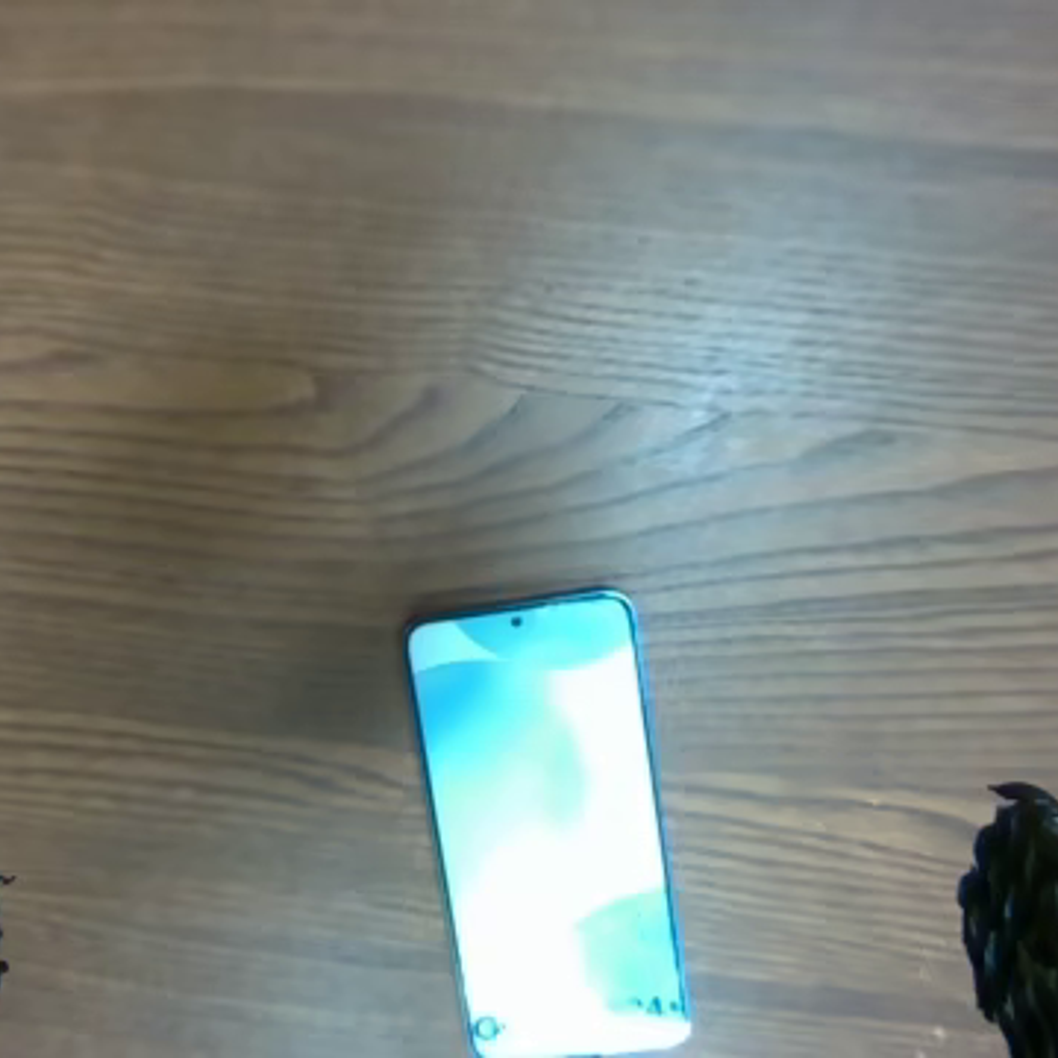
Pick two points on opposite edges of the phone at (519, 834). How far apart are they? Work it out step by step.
Physical span ≈ 7.4 cm
Edges: (439, 846), (661, 815)
Span in the image = √((661 - 439)² + (846 - 815)²) = 224 px
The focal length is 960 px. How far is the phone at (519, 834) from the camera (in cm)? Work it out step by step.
Distance = focal length × physical span / span in the image = 960 × 7.4 / 224 = 31.7 cm
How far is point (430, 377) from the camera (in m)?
0.31
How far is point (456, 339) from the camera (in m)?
0.31
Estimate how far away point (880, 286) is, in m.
0.30
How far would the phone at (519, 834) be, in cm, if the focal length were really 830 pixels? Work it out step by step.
Distance = focal length × physical span / span in the image = 830 × 7.4 / 224 = 27.4 cm
